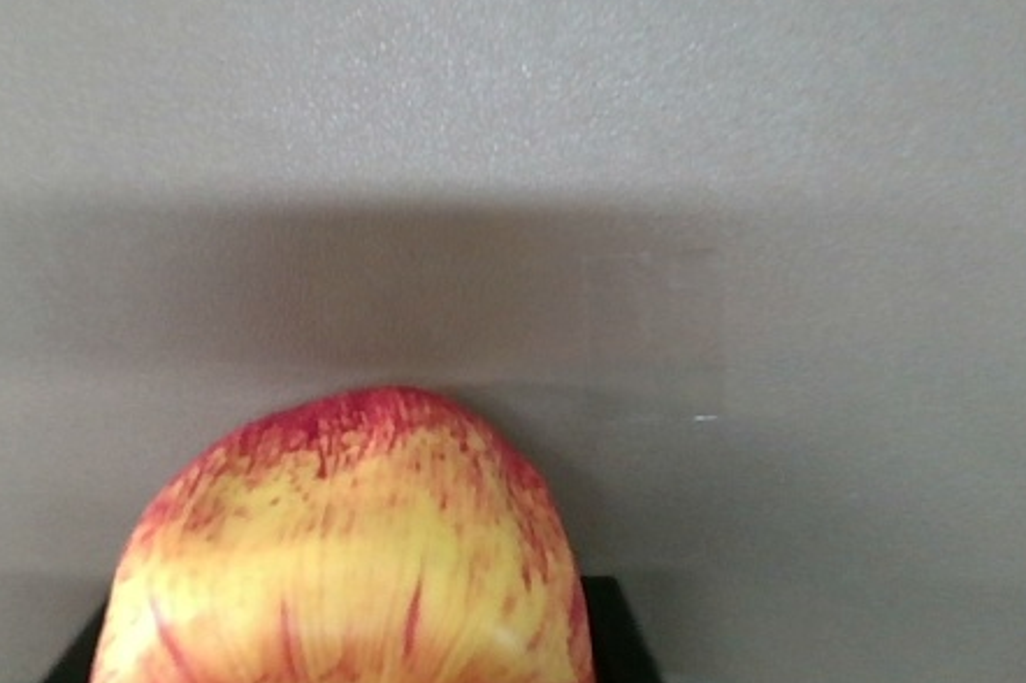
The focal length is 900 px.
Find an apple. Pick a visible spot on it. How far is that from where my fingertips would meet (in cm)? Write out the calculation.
Where the fingertips would meet: pixel (370, 615), depth ≈ 16.4 cm
Apple: pixel (344, 637), depth ≈ 10.2 cm
Ahead = object depth − fingertip depth = 10.2 − 16.4 = -6.2 cm
Right of the fingertips ≈ 0.1 cm
Down from the fingertips ≈ -2.1 cm
Total distance = √(ahead² + right² + down²) = √((-6.2)² + 0.1² + (-2.1)²) = 6.5 cm
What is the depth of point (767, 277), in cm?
14.9
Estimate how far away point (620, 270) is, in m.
0.150
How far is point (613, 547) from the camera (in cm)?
15.6
